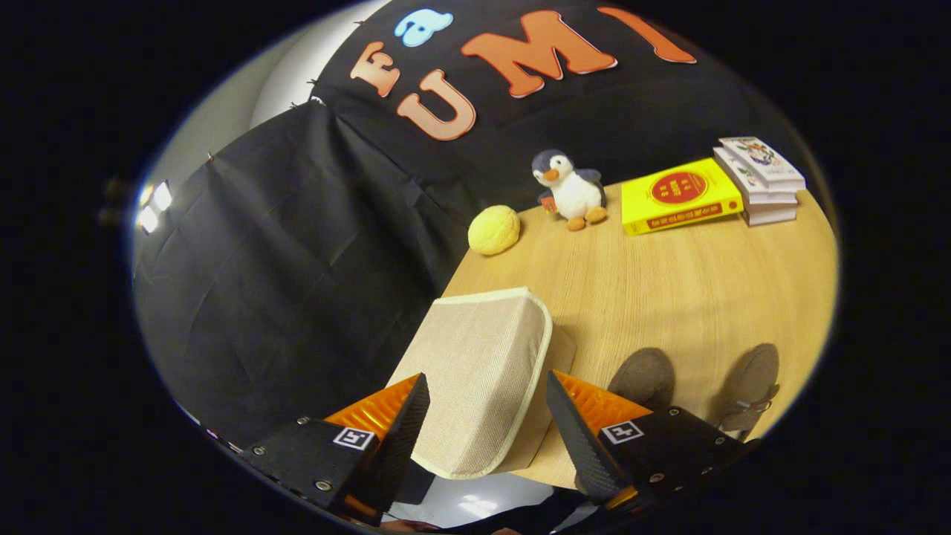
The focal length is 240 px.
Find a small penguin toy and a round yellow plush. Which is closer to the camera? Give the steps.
Small penguin toy: pixel (573, 198), depth ≈ 52.5 cm
Round yellow plush: pixel (493, 229), depth ≈ 66.3 cm
Compare the depths: 52.5 < 66.3
Closer to the camera: small penguin toy
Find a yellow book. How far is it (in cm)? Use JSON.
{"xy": [672, 192], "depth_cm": 34.9}
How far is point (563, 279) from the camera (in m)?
0.48
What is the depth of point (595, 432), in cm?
7.0
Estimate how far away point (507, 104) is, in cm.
56.5
